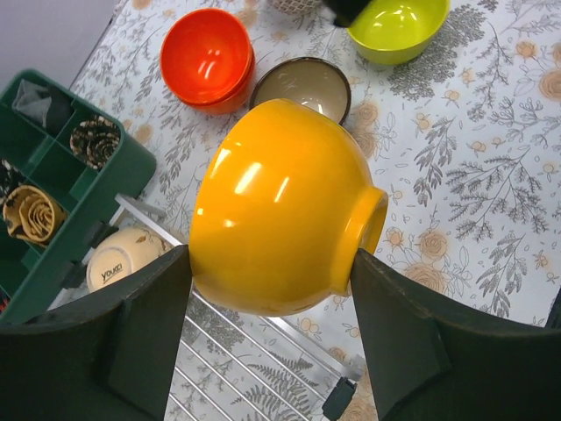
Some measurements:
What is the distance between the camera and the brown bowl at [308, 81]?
~0.396 m

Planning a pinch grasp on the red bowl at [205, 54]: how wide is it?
~0.111 m

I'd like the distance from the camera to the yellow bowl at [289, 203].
~0.127 m

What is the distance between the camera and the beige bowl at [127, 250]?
~0.320 m

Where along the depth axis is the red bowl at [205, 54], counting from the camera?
~0.425 m

